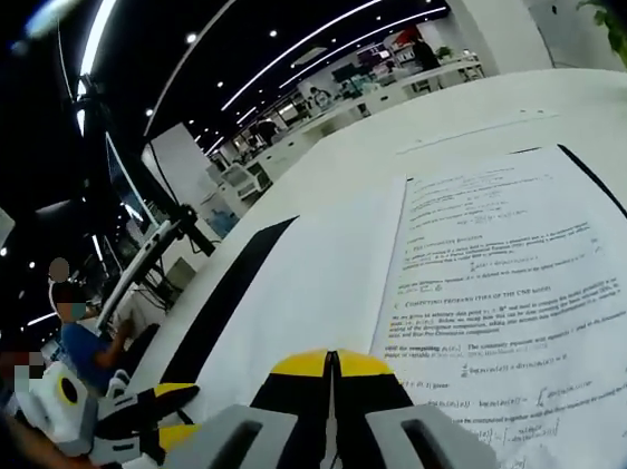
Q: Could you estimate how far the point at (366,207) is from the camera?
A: 10 inches
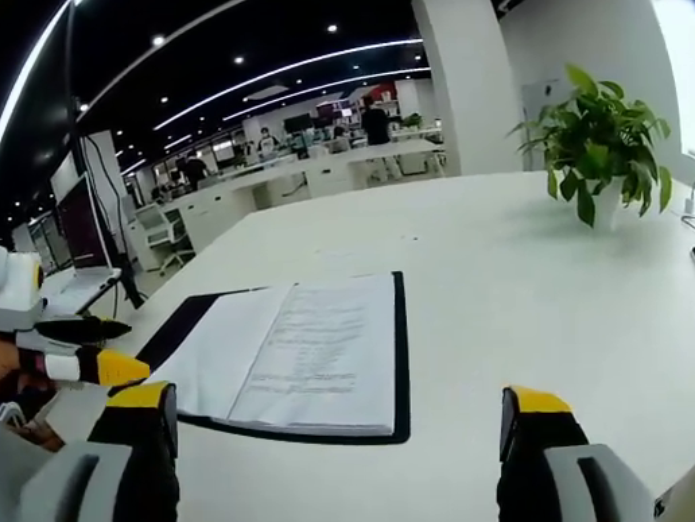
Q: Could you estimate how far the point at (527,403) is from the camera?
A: 3 inches
